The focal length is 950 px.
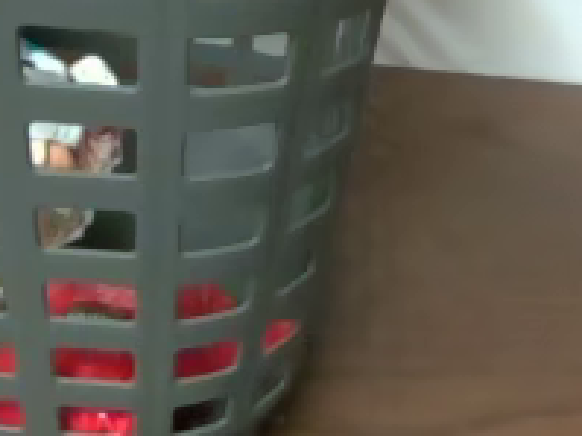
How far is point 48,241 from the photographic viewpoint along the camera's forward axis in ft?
0.77

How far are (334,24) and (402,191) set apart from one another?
285mm

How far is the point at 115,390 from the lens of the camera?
260 mm

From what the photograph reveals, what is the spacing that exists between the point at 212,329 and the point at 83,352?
1.49 inches

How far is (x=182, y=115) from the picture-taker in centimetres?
20.5

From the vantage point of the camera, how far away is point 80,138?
242 millimetres

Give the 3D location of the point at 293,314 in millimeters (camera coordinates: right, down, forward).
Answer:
(1, 28, 275)

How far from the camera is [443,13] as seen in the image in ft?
1.94

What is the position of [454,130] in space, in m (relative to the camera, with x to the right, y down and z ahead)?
(0.095, -0.051, 0.547)

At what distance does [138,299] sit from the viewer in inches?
9.37

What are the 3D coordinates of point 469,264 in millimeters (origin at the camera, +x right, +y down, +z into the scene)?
(82, 21, 434)

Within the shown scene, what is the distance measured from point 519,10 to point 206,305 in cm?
39.4

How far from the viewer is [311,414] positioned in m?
0.35

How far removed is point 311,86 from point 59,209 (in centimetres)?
6.9

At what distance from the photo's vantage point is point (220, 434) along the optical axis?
0.29 metres

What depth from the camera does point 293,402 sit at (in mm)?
354
